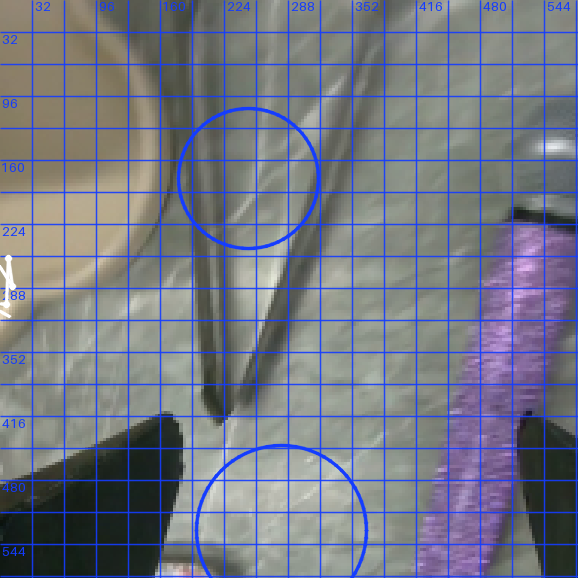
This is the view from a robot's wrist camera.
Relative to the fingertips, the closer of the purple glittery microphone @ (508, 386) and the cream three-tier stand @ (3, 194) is the purple glittery microphone.
